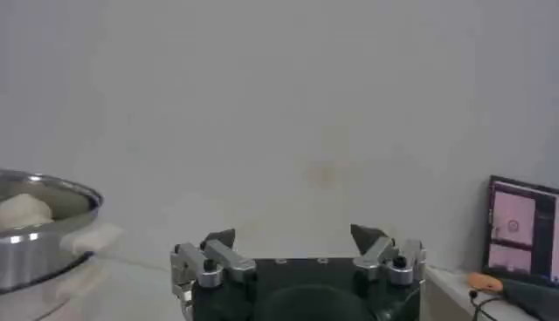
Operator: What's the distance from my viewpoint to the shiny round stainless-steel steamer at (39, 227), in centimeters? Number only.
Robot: 32
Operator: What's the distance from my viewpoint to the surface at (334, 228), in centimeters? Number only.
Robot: 67
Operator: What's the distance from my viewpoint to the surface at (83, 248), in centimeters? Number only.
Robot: 35
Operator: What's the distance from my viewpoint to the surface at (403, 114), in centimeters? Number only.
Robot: 66
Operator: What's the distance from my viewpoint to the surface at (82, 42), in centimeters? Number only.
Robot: 66
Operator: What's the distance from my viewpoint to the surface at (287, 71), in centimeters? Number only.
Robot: 65
